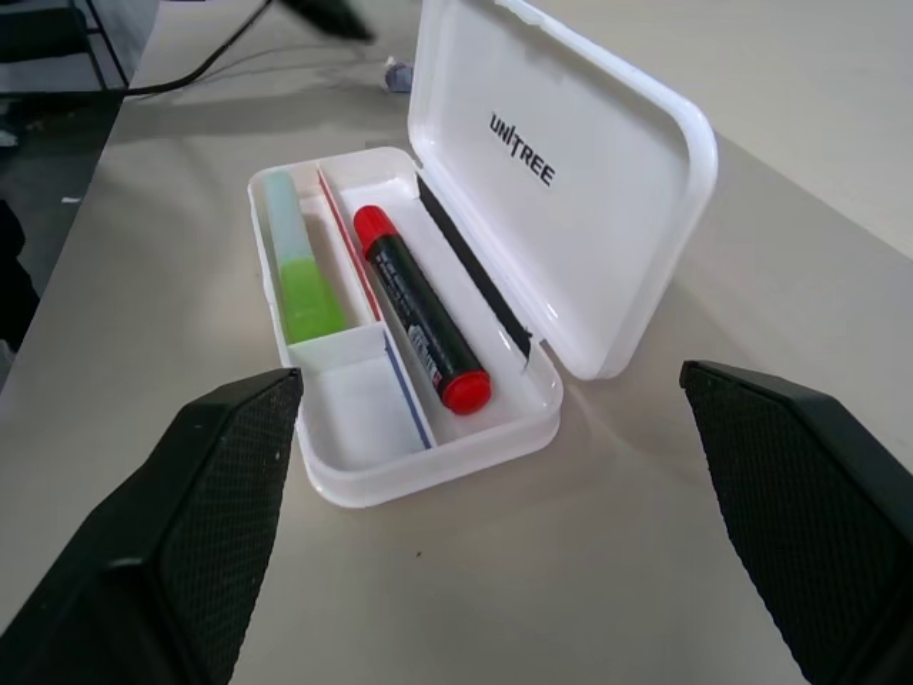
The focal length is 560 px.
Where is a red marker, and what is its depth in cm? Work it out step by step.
Location: (421, 311)
Opposite edges: (401, 321), (438, 298)
Span in the image = sqrt((438 - 401)**2 + (321 - 298)**2) = 44 px
Physical span ~ 1.5 cm
Distance from the camera = focal length * physical span / span in the image = 560 * 1.5 / 44 = 19.1 cm
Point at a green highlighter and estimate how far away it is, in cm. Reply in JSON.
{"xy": [296, 260], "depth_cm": 20.6}
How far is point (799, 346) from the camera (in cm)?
20.3
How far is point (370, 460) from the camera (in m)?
0.165
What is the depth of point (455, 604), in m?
0.136
